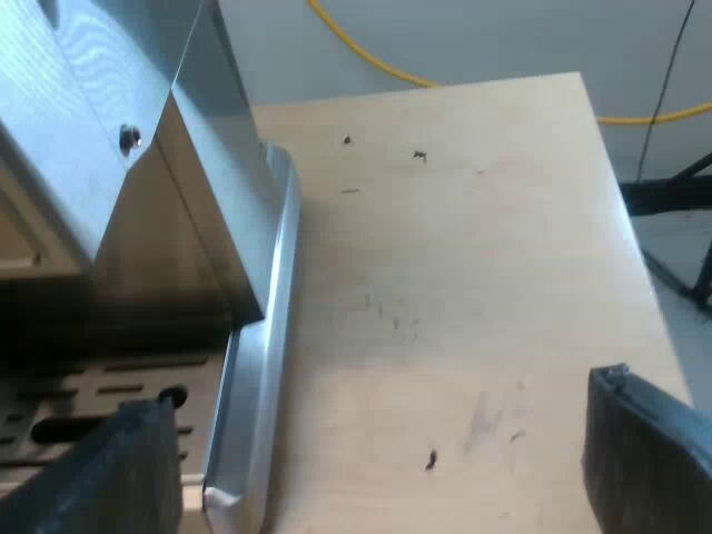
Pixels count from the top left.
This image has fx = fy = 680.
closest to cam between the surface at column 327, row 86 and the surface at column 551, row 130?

The surface at column 551, row 130

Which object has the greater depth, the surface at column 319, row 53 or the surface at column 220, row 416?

The surface at column 319, row 53

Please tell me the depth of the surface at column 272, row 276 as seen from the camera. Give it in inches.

18.5 inches

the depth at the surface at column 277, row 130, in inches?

26.5 inches

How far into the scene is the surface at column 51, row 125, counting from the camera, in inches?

9.0 inches

